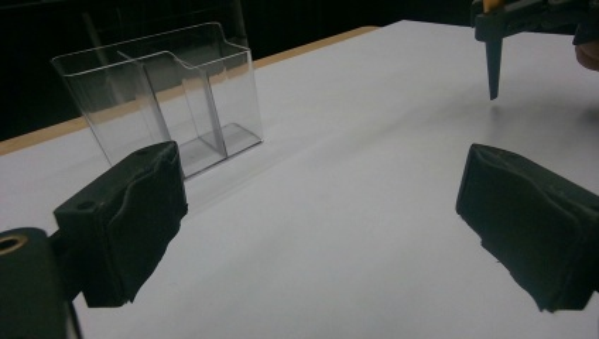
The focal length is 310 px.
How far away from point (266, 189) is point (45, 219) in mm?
165

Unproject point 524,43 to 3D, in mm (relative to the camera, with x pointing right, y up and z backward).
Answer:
(382, 215, -516)

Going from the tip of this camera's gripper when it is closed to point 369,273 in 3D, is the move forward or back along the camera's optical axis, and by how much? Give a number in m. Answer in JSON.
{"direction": "forward", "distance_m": 0.059}

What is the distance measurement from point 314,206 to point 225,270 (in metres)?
0.074

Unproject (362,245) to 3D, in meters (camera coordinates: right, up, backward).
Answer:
(0.038, -0.046, -0.187)

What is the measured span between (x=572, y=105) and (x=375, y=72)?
0.225m

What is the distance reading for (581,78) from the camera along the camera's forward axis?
0.374 meters

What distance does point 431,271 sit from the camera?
0.169 m

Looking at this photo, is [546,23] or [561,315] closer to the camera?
[561,315]

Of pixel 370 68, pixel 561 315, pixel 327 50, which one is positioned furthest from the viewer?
pixel 327 50

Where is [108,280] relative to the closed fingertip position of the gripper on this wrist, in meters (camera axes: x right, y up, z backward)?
(-0.051, -0.022, 0.047)

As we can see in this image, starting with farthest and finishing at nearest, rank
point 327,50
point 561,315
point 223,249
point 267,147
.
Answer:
point 327,50
point 267,147
point 223,249
point 561,315

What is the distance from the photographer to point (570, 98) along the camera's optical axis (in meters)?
0.332

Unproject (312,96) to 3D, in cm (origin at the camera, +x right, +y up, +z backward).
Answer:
(1.6, 9.0, -37.9)

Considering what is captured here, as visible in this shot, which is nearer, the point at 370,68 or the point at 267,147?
the point at 267,147

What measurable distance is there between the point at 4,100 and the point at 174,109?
1622 millimetres

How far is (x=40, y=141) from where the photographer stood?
36.3 cm

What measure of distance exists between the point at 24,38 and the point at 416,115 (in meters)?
1.646

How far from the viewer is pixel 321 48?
1.818ft

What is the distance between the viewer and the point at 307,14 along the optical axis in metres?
1.879

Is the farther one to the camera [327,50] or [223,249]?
[327,50]

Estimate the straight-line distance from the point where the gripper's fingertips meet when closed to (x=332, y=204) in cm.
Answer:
11.1

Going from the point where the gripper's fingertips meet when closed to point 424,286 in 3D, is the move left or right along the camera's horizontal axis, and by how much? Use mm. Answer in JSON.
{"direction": "right", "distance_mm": 56}

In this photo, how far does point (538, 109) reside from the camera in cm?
31.5

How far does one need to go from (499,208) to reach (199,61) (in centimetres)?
26.2

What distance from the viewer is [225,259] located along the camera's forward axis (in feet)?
0.609

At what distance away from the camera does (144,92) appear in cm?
20.6
